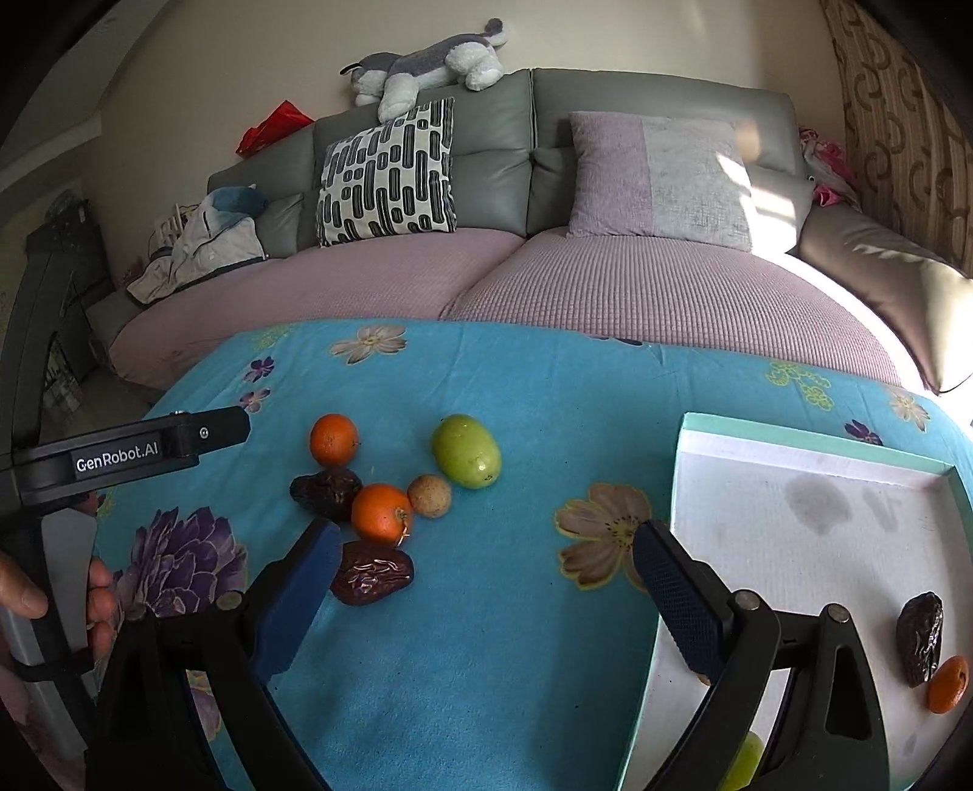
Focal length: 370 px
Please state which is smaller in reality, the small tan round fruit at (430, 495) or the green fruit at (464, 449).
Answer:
the small tan round fruit
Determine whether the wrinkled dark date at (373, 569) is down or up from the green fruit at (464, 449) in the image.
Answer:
down
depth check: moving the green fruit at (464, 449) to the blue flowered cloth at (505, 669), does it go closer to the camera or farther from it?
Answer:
closer
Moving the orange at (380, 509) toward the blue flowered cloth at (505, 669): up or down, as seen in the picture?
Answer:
down
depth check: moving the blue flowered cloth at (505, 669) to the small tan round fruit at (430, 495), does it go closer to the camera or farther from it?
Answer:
farther
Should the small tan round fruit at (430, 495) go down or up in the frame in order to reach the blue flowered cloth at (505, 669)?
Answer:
down
